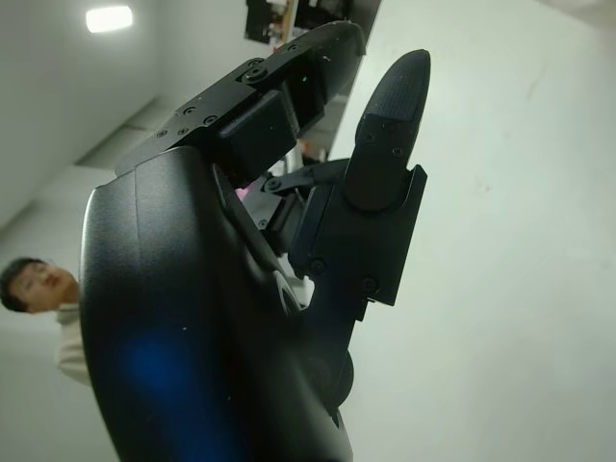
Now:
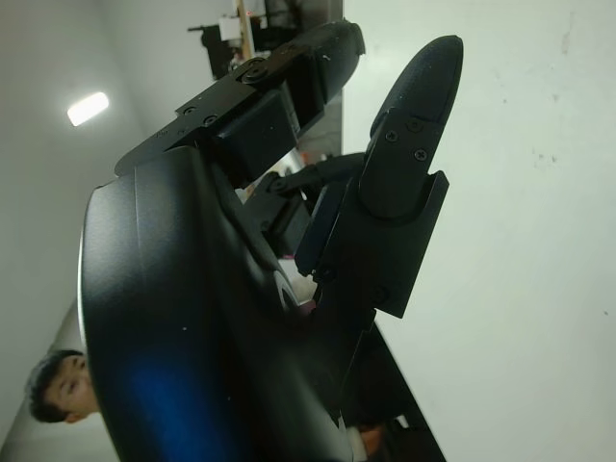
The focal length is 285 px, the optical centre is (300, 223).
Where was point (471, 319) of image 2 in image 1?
[384, 321]
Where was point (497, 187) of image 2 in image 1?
[440, 206]
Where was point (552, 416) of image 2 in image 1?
[419, 421]
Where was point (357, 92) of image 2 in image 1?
[363, 90]
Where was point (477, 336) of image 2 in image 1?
[384, 338]
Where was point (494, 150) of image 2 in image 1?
[448, 172]
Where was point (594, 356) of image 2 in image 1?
[466, 373]
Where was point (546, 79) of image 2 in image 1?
[506, 118]
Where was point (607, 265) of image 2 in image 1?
[499, 293]
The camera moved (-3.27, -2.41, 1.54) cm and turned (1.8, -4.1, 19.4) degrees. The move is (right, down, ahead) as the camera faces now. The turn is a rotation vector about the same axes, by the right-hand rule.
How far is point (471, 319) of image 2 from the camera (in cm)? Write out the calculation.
Same point in image 1: (384, 321)
Lens distortion: small
Without the rotation = (384, 321) rotated by (-1.8, 4.1, -19.4) degrees = (438, 295)
Disparity in x = 438 - 471 = -33 px
Pixels from centre = 438 - 300 = 138 px
Depth = (focal length * move right - pixels from centre * move ahead) / disparity = (285 * (-3.27) - 138 * 1.54) / (-33) = (-931.95 - 212.52) / (-33) = -1144.47 / (-33) = 34.7 cm
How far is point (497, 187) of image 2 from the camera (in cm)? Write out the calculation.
Same point in image 1: (440, 206)
Lens distortion: small
Without the rotation = (440, 206) rotated by (-1.8, 4.1, -19.4) degrees = (452, 164)
Disparity in x = 452 - 497 = -45 px
Pixels from centre = 452 - 300 = 152 px
Depth = (focal length * move right - pixels from centre * move ahead) / disparity = (285 * (-3.27) - 152 * 1.54) / (-45) = (-931.95 - 234.08) / (-45) = -1166.03 / (-45) = 25.9 cm
